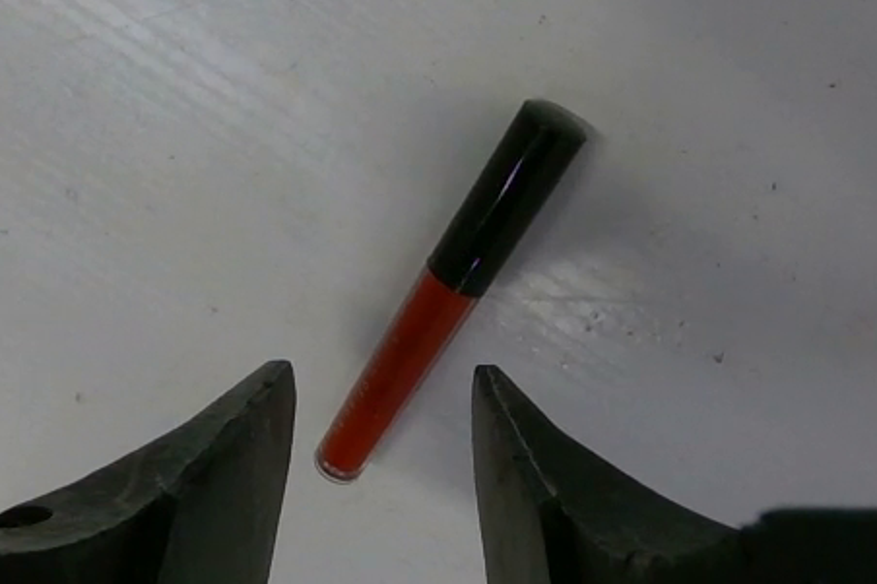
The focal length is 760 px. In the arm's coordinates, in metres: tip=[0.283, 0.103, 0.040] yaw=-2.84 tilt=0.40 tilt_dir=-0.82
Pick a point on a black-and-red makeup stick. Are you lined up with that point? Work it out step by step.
Black-and-red makeup stick: pixel (451, 280)
Spot straight below the gripper: (398, 330)
Gap right in the picture ≈ 0.012 m
Gap up in the picture ≈ 0.016 m
Picture right, in the arm's axes = (cos(yaw), sin(yaw)) = (cos(-2.84), sin(-2.84)) = (-0.955, -0.297)
Picture up, in the arm's axes = (-sin(yaw), cos(yaw)) = (0.297, -0.955)
Move = gap right · picture right + gap up · picture up = 0.012 · (-0.955, -0.297) + 0.016 · (0.297, -0.955) = (-0.007, -0.019) m
Goal = tip + move = (0.283, 0.103) + (-0.007, -0.019) = (0.276, 0.084) m
Distance to move = √((-0.007)² + (-0.019)²) = 0.02025 m
Lined up (within 0.02 m)? 0.02025 ≥ 0.02, so no
